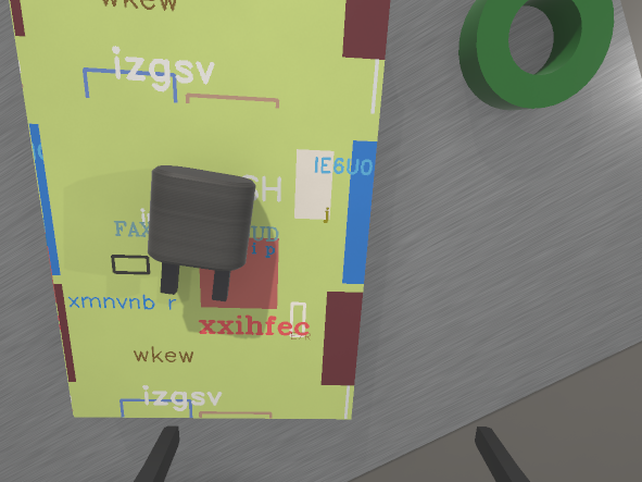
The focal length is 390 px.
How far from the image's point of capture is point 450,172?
20.1 cm

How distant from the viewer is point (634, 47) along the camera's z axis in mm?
191

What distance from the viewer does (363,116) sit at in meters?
0.16

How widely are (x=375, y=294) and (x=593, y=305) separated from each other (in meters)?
0.13

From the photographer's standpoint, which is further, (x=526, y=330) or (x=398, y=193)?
(x=526, y=330)

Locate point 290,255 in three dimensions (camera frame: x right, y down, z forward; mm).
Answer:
(-14, 7, 178)

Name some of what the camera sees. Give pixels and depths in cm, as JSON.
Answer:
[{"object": "charger", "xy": [199, 224], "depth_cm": 14.8}, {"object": "book", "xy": [217, 110], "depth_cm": 15.9}]

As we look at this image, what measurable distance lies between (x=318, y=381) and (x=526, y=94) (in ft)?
0.55

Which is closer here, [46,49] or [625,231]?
[46,49]

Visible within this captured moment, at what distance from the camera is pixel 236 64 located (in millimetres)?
154

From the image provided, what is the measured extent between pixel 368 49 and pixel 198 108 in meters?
0.07

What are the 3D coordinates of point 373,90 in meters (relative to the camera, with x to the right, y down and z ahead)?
(0.021, -0.062, 0.160)

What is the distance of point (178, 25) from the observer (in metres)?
0.15

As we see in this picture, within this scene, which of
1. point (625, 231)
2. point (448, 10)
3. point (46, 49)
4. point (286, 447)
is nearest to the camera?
point (46, 49)

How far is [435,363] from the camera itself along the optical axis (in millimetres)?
233

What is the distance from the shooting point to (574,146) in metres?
0.20

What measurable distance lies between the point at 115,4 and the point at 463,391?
0.868 ft

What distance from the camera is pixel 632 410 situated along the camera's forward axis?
0.835 feet
